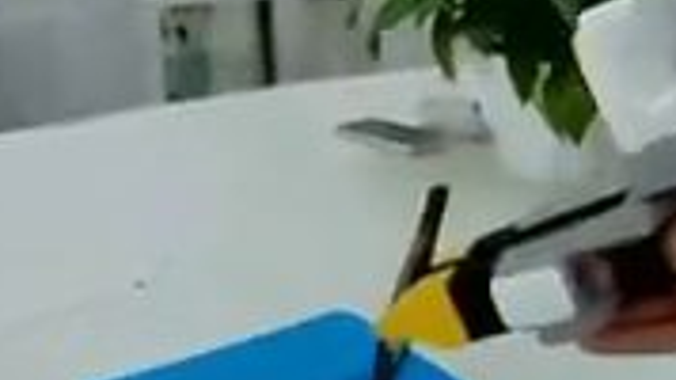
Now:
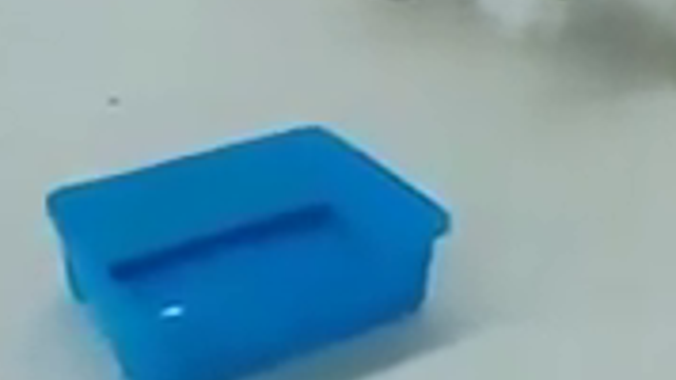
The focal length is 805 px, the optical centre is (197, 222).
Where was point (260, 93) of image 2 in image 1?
[285, 270]
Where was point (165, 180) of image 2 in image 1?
[193, 375]
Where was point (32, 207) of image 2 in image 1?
out of view
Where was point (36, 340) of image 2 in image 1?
out of view
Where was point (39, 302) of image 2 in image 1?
out of view
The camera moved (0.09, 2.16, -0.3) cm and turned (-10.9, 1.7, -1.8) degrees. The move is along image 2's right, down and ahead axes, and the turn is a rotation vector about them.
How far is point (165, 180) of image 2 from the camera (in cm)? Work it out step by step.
In image 1: (193, 375)
Lens distortion: small
Corrected for the turn = (193, 375) rotated by (10.9, -1.7, 1.8) degrees = (167, 220)
Parallax in y = 220 − 180 = 40 px
Pixels from centre = 220 − 222 = -2 px
Depth = (focal length × move down − pixels from centre × move ahead) / parallax = (805 × 2.16 − (-2) × (-0.3)) / 40 = (1738.8 − 0.6) / 40 = 1738.2 / 40 = 43.5 cm
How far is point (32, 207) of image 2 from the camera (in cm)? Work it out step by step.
In image 1: out of view, so can't triangulate
Depth ≈ 49.8 cm
